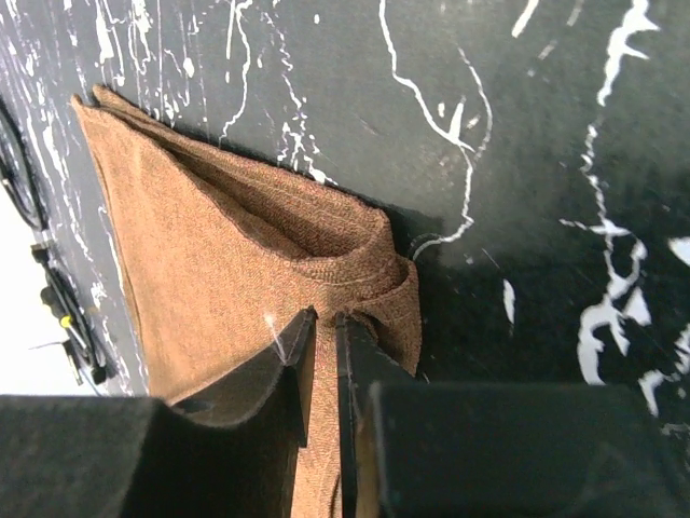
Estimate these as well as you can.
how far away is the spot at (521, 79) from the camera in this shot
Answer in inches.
~3.5 inches
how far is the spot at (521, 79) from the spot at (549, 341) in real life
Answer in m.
~0.056 meters
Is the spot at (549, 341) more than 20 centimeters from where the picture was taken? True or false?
False
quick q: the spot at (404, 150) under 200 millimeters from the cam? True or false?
True
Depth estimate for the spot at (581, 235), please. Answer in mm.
~91 millimeters
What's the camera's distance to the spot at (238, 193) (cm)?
~17.5 centimeters
